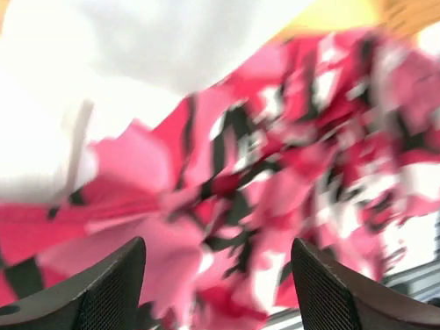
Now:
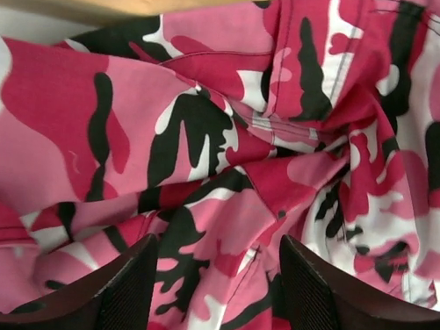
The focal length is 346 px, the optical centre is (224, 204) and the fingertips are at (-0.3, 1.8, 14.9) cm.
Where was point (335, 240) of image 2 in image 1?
[343, 202]
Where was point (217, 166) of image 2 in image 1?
[252, 159]
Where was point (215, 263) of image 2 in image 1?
[267, 227]
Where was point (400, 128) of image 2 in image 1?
[372, 116]
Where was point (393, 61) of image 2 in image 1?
[358, 76]
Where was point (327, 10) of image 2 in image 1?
[317, 48]
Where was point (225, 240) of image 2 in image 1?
[273, 208]
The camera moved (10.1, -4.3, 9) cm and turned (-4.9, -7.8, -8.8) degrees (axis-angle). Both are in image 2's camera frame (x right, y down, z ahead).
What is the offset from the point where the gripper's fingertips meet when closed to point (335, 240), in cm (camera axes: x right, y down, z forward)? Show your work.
Same point in image 1: (343, 202)
Lens distortion: small
Corrected for the turn = (343, 202) rotated by (4.9, 7.8, 8.8) degrees = (400, 195)
Shift in x = 400 − 335 = 65 px
Pixels from centre = 400 − 224 = 176 px
Depth = (focal length × move right − pixels from centre × move ahead) / shift = (346 × 10.1 − 176 × 9) / 65 = (3494.6 − 1584) / 65 = 1910.6 / 65 = 29.4 cm
Right of the camera = (x − centre x) × depth / focal length = (335 − 224) × 29.4 / 346 = 9.4 cm
Down from the camera = (y − centre y) × depth / focal length = (240 − 204) × 29.4 / 346 = 3.1 cm
From the fingertips = (right, down, depth) − fingertips = (9.4, 3.1, 29.4) − (-0.3, 1.8, 14.9) = (9.7, 1.3, 14.5) cm
Is that point where the fingertips would close? no
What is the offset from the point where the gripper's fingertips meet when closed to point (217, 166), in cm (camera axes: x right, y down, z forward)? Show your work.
Same point in image 1: (252, 159)
Lens distortion: small
Corrected for the turn = (252, 159) rotated by (4.9, 7.8, 8.8) degrees = (310, 136)
Shift in x = 310 − 217 = 93 px
Pixels from centre = 310 − 224 = 86 px
Depth = (focal length × move right − pixels from centre × move ahead) / shift = (346 × 10.1 − 86 × 9) / 93 = (3494.6 − 774) / 93 = 2720.6 / 93 = 29.3 cm
Right of the camera = (x − centre x) × depth / focal length = (217 − 224) × 29.3 / 346 = -0.6 cm
Down from the camera = (y − centre y) × depth / focal length = (166 − 204) × 29.3 / 346 = -3.2 cm
From the fingertips = (right, down, depth) − fingertips = (-0.6, -3.2, 29.3) − (-0.3, 1.8, 14.9) = (-0.3, -5.0, 14.4) cm
Is that point where the fingertips would close? no
